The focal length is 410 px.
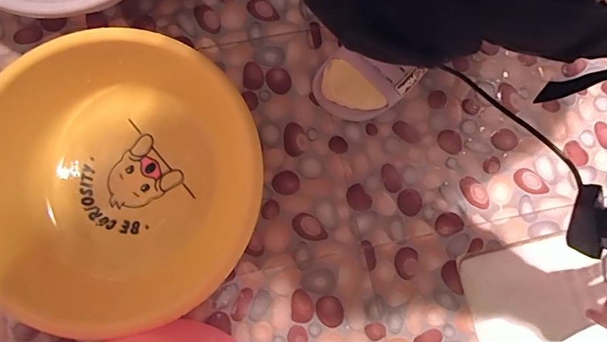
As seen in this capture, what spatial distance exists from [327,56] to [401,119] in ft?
0.43

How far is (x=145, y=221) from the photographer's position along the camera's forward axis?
49.0 cm

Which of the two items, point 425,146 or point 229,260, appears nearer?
point 229,260

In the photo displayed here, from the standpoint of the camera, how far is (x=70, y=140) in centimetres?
48.4

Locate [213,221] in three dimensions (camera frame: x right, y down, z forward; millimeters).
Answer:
(-108, 59, 481)

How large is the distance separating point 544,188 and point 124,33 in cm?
56.2

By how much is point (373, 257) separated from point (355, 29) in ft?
1.17

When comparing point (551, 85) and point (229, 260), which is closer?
point (229, 260)

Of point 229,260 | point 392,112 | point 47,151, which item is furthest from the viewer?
point 392,112

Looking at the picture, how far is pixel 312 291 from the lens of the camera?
1.711 feet

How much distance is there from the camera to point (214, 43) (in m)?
0.54

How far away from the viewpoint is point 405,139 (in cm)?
56.4

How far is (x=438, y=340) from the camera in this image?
0.54 meters

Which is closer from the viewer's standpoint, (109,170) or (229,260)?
(229,260)

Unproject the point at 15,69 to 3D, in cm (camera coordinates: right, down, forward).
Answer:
(-29.7, -10.5, 38.0)

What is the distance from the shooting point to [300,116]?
545 millimetres

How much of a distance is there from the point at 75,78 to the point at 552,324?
655 mm

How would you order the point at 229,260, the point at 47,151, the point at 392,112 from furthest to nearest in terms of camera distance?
1. the point at 392,112
2. the point at 47,151
3. the point at 229,260

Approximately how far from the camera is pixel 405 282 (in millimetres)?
543

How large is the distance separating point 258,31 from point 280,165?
0.19 metres

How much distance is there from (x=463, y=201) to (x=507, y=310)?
0.14m

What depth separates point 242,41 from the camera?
0.54 metres

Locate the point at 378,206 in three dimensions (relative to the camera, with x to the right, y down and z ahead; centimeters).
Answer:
(9.3, 4.3, 54.8)
